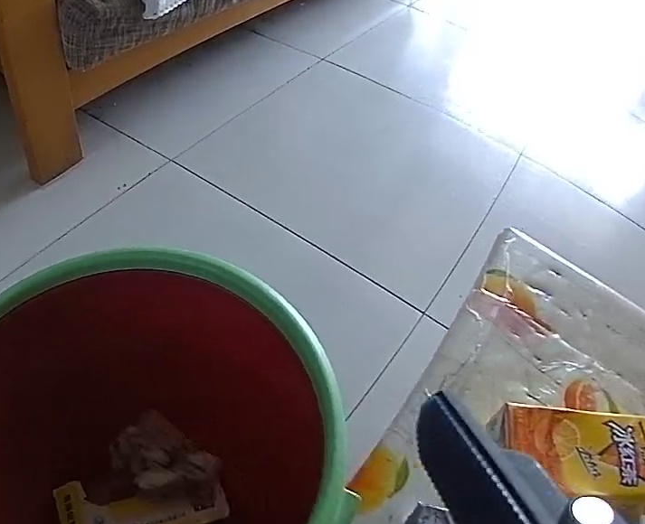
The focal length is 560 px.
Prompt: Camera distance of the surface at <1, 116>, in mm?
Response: 1126 mm, roughly.

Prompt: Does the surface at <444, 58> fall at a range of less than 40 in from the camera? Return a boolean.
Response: false

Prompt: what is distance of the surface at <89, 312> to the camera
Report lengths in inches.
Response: Roughly 13.5 in from the viewpoint.

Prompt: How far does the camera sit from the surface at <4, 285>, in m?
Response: 0.834 m, roughly.

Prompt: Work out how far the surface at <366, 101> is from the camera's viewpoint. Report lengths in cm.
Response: 135.1 cm.

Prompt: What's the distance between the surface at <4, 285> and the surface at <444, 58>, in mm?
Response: roughly 1355 mm

